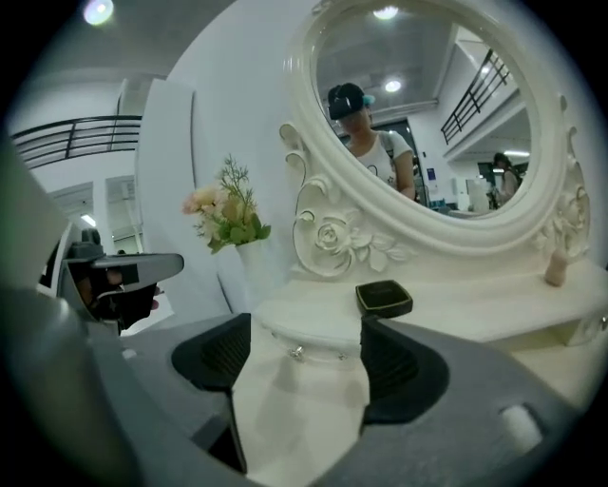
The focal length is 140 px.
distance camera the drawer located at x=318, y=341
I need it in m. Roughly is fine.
0.15 metres
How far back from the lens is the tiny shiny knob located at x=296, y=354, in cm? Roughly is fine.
20 centimetres
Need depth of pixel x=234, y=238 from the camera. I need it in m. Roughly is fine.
0.26 metres
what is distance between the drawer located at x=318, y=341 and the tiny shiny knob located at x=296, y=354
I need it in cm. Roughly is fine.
8 centimetres
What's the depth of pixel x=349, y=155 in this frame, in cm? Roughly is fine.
19 centimetres
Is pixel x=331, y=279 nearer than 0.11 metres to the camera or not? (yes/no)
no
